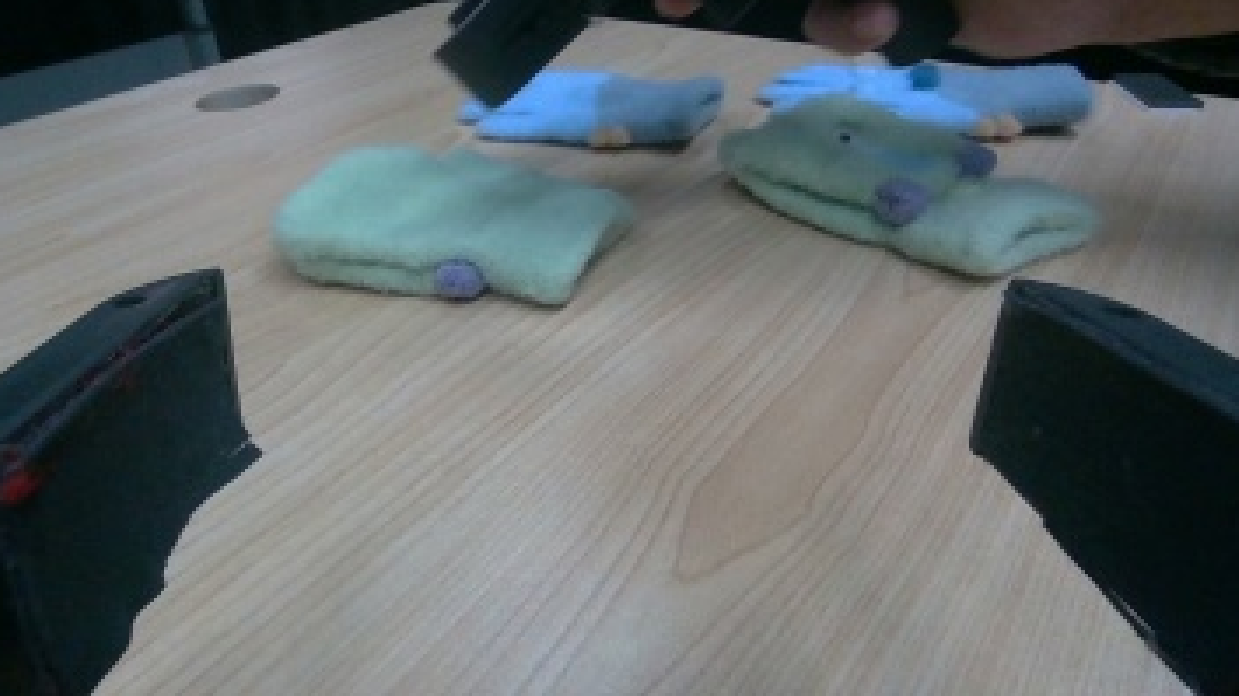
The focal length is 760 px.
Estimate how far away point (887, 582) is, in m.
0.149
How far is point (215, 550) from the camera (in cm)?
16.6
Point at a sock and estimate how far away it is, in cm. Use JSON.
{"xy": [995, 103], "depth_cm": 32.8}
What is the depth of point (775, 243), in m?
0.264
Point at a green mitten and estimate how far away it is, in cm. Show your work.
Position in the image: (456, 225)
Edge pixels: (281, 206), (611, 241)
Size in the image = √((611 − 281)² + (241 − 206)²) = 332 px
Actual size ≈ 11.4 cm
Depth = focal length × actual size ÷ size in the image = 760 × 11.4 ÷ 332 = 26.1 cm
